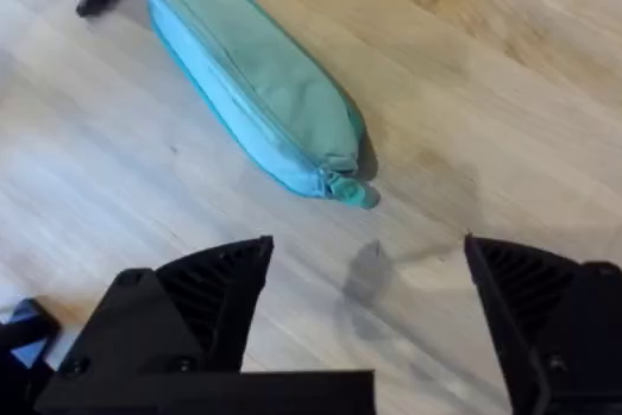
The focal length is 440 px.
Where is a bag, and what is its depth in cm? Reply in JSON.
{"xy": [259, 89], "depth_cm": 28.0}
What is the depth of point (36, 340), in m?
0.397
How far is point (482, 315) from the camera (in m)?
0.333
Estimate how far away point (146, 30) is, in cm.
39.4
